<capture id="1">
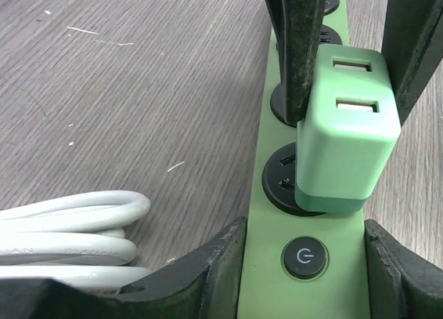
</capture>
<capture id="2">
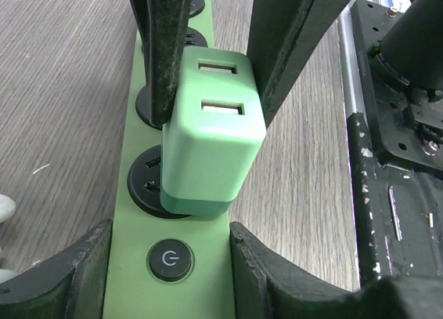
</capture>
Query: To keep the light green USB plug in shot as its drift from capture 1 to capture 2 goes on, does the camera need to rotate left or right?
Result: Left.
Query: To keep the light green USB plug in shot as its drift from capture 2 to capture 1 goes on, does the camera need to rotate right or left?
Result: Right.
